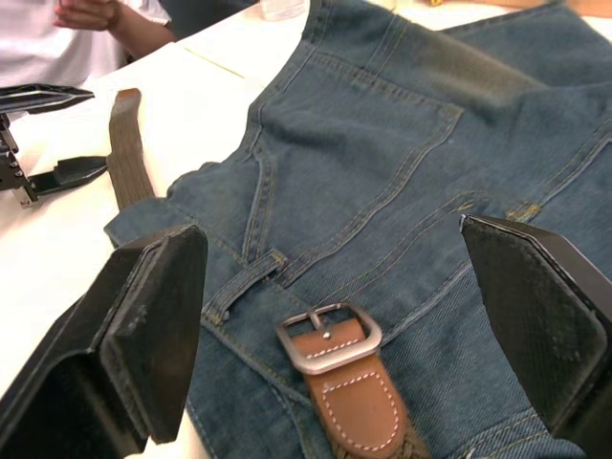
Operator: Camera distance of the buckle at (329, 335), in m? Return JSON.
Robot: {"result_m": 0.171}
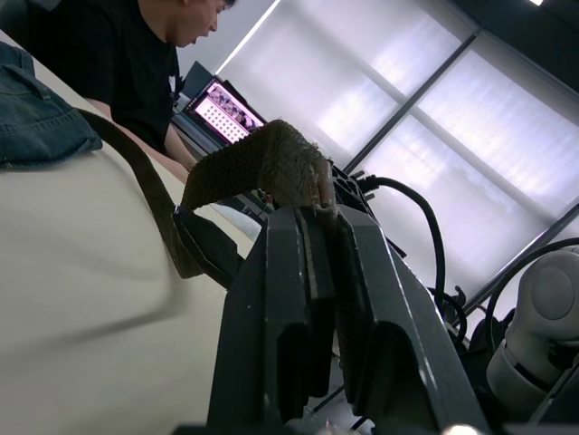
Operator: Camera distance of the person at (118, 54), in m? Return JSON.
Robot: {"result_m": 0.902}
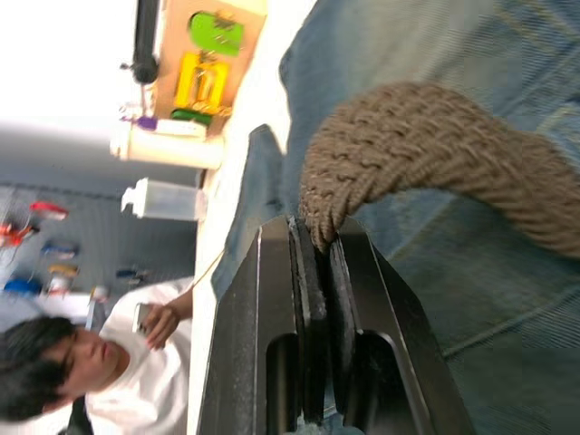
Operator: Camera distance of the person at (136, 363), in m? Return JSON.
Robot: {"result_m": 0.897}
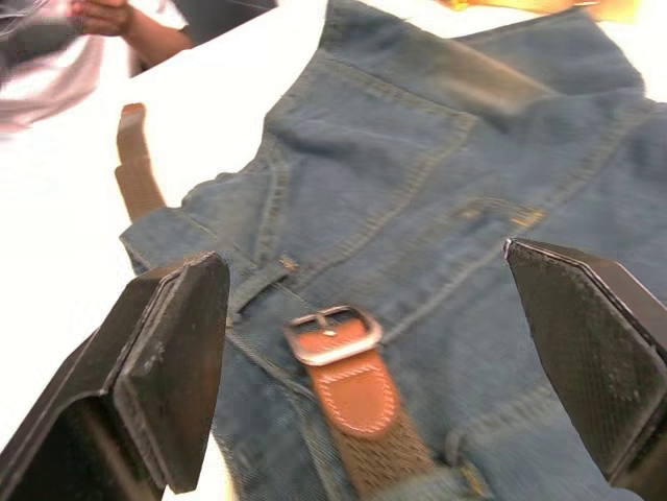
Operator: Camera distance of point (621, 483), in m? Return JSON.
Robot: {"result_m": 0.064}
